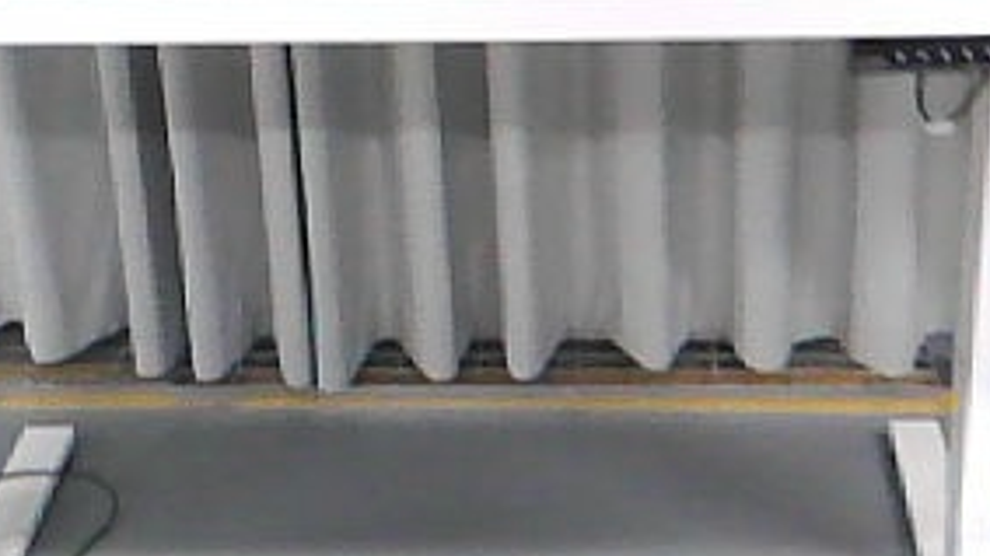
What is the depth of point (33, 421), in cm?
221.4
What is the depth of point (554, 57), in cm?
211.1
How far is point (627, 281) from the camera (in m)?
2.172
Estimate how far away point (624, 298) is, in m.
2.187
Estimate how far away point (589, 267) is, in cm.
223.9
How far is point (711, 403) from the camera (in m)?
2.242
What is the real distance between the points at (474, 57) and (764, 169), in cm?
38.0
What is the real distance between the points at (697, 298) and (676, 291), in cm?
4.8
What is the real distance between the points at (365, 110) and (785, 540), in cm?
72.7
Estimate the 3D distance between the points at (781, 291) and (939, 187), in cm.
24.4
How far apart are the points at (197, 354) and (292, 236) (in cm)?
22.5
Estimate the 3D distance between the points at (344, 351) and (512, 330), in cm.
21.4
